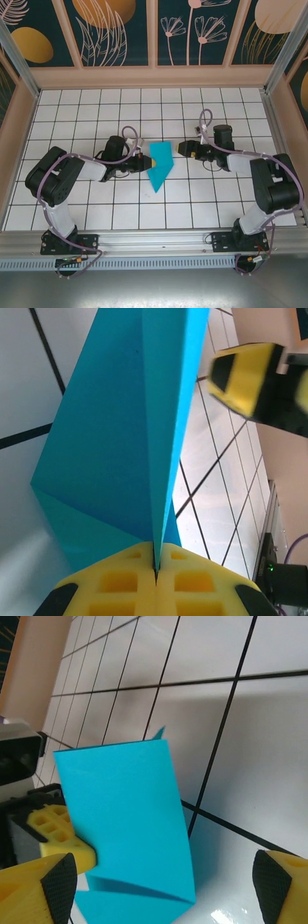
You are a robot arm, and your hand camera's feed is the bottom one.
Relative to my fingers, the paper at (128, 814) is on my left.
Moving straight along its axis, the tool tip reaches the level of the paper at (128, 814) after 0.060 metres.
